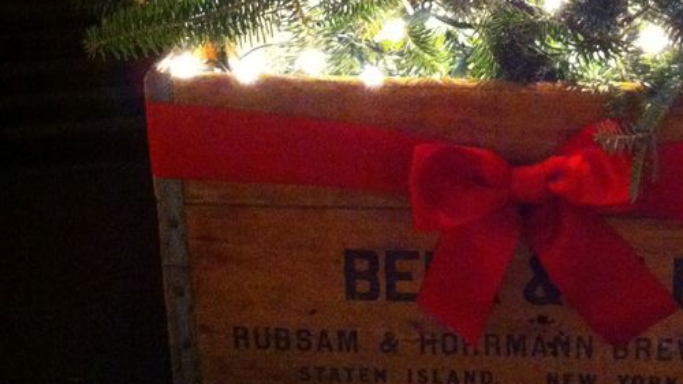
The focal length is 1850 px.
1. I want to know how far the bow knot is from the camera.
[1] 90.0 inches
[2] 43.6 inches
[2]
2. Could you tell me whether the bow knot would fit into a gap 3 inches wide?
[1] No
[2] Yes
[1]
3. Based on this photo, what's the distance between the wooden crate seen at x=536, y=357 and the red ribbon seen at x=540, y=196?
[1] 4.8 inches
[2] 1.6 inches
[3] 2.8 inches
[1]
